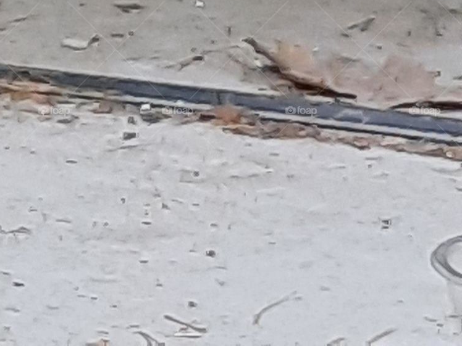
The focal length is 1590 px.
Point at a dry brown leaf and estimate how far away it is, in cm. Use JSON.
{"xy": [290, 61], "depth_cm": 97.5}
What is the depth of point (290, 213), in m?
0.876
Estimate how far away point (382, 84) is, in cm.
95.7
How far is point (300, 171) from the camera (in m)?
0.898
